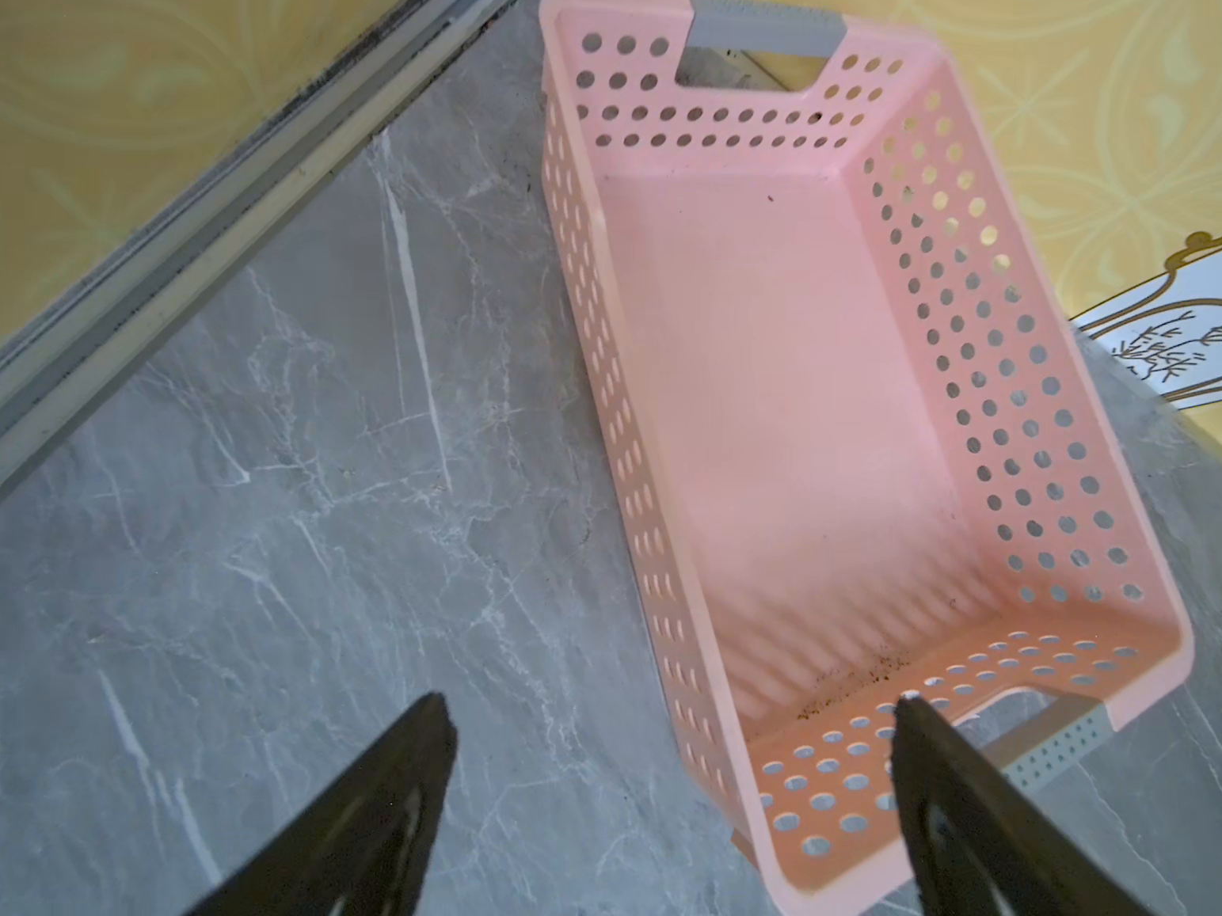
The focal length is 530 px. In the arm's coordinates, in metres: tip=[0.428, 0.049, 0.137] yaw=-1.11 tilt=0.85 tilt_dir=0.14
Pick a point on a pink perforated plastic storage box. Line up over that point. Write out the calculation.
Pink perforated plastic storage box: at (888, 528)
Where the gripper would land: (551, 664)
Offset right in the picture ≈ 0.174 m
Offset up in the picture ≈ 0.059 m
Picture right, in the arm's axes = (cos(yaw), sin(yaw)) = (cos(-1.11), sin(-1.11)) = (0.445, -0.896)
Picture up, in the arm's axes = (-sin(yaw), cos(yaw)) = (0.896, 0.445)
Move = offset right × picture right + offset up × picture up = 0.174 × (0.445, -0.896) + 0.059 × (0.896, 0.445) = (0.130, -0.130) m
New position = tip + move = (0.428, 0.049) + (0.130, -0.130) = (0.558, -0.081) m
Length of the move = √(0.130² + (-0.130)²) = 0.184 m
Lined up already (within 0.02 m)? 0.184 ≥ 0.02, so no
